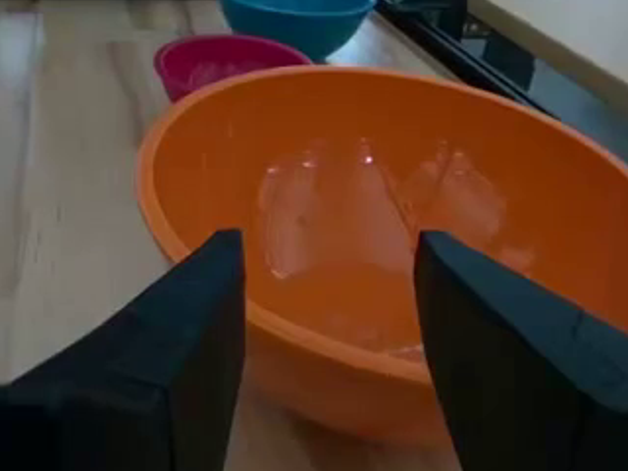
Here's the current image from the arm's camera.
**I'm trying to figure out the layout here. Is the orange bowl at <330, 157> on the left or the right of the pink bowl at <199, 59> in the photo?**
right

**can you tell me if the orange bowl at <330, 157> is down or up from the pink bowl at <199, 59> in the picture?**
down

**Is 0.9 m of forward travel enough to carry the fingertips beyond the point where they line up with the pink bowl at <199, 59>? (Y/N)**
Y

